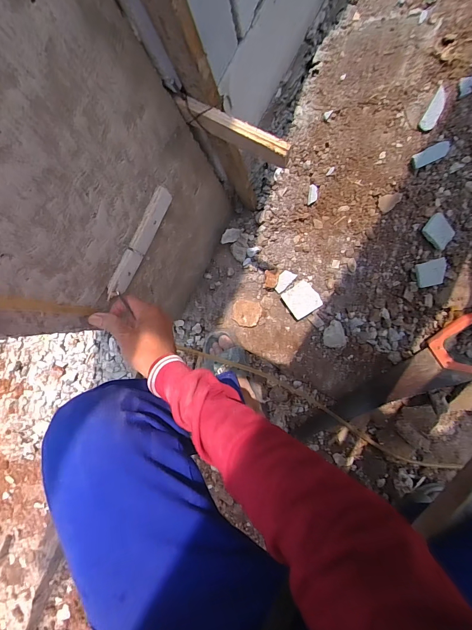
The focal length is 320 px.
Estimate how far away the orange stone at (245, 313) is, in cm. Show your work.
Edge pixels: (231, 312), (262, 312)
Actual span: about 7.3 cm
Span in pixels = 262 - 231 = 31 px
Depth = focal length * actual span / span in pixels = 320 * 7.3 / 31 = 75.4 cm
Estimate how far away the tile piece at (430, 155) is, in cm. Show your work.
Edge pixels: (411, 164), (451, 145)
Actual span: about 8.2 cm
Span in pixels = sqrt((451 - 411)^2 + (164 - 145)^2) = 44 px
Depth = focal length * actual span / span in pixels = 320 * 8.2 / 44 = 59.6 cm
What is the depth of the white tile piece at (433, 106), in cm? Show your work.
Edge pixels: (444, 88), (420, 130)
Actual span: about 8.9 cm
Span in pixels = sqrt((444 - 420)^2 + (130 - 88)^2) = 48 px
Depth = focal length * actual span / span in pixels = 320 * 8.9 / 48 = 59.3 cm
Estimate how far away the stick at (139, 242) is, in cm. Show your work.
Edge pixels: (165, 188), (108, 299)
Actual span: about 16.9 cm
Span in pixels = sqrt((165 - 108)^2 + (299 - 188)^2) = 125 px
Depth = focal length * actual span / span in pixels = 320 * 16.9 / 125 = 43.3 cm
